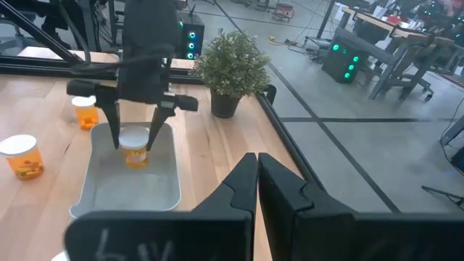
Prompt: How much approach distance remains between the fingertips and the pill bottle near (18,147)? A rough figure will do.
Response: The pill bottle near (18,147) is 23 cm ahead.

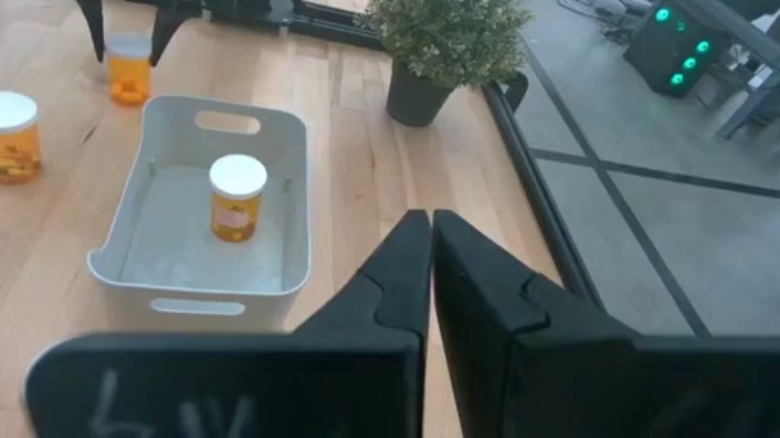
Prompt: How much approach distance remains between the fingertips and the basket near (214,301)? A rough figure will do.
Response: The basket near (214,301) is 16 cm ahead.

